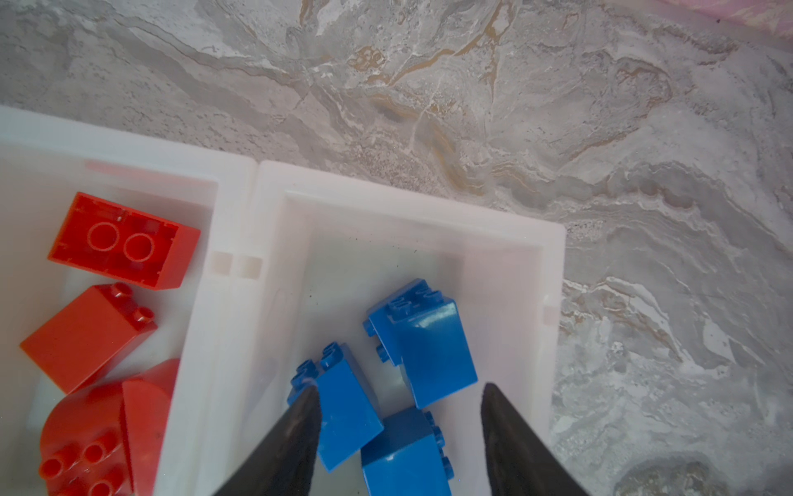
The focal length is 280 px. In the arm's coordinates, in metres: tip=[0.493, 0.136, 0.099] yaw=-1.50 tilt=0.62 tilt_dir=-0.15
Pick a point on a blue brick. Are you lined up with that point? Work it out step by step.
Blue brick: at (351, 420)
Going straight down, the gripper lands at: (377, 351)
Error right in the picture ≈ -0.015 m
Error up in the picture ≈ -0.025 m
Picture right, in the arm's axes = (cos(yaw), sin(yaw)) = (cos(-1.50), sin(-1.50)) = (0.071, -0.997)
Picture up, in the arm's axes = (-sin(yaw), cos(yaw)) = (0.997, 0.071)
Move = error right · picture right + error up · picture up = -0.015 · (0.071, -0.997) + (-0.025) · (0.997, 0.071) = (-0.026, 0.013) m
Target = tip + move = (0.493, 0.136) + (-0.026, 0.013) = (0.467, 0.149) m
Length of the move = √((-0.026)² + 0.013²) = 0.029 m
Lined up (within 0.02 m)? 0.029 ≥ 0.02, so no
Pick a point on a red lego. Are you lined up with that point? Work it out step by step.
Red lego: at (117, 242)
Going straight down, the gripper lands at: (377, 351)
Error right in the picture ≈ -0.128 m
Error up in the picture ≈ 0.056 m
Picture right, in the arm's axes = (cos(yaw), sin(yaw)) = (cos(-1.50), sin(-1.50)) = (0.071, -0.997)
Picture up, in the arm's axes = (-sin(yaw), cos(yaw)) = (0.997, 0.071)
Move = error right · picture right + error up · picture up = -0.128 · (0.071, -0.997) + 0.056 · (0.997, 0.071) = (0.047, 0.132) m
Target = tip + move = (0.493, 0.136) + (0.047, 0.132) = (0.540, 0.268) m
Length of the move = √(0.047² + 0.132²) = 0.140 m
Lined up (within 0.02 m)? 0.140 ≥ 0.02, so no
